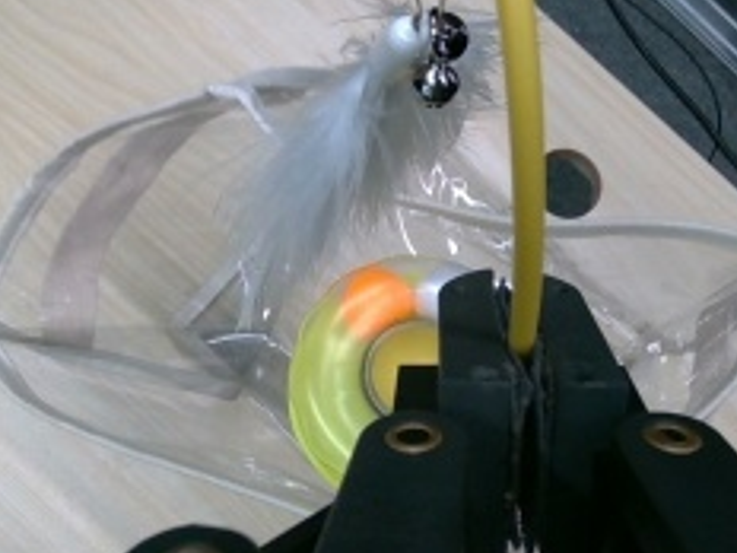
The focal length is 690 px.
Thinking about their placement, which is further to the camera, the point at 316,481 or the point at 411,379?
the point at 316,481

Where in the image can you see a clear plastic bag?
(90, 271)

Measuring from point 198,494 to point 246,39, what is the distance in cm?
29.2

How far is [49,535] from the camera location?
41.6cm

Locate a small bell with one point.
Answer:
[439, 39]

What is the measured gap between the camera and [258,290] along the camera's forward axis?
0.44 metres

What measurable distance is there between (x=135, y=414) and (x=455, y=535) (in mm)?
403

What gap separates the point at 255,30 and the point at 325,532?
45.6cm

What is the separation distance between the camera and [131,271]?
44.5 centimetres

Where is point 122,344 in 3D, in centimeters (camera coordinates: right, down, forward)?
(-14.8, 4.2, 43.6)

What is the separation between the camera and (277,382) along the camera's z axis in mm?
435

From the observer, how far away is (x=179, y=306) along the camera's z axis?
1.448ft

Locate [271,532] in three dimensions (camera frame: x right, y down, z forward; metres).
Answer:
(-0.057, 0.153, 0.418)

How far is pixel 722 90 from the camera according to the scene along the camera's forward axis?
3.875 ft

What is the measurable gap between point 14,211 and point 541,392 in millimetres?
298

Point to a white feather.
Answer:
(328, 144)

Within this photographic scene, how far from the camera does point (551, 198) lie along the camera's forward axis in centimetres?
46.3

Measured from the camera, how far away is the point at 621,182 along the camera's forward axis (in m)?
0.47

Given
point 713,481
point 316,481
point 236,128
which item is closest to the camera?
point 713,481

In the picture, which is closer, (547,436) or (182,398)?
(547,436)
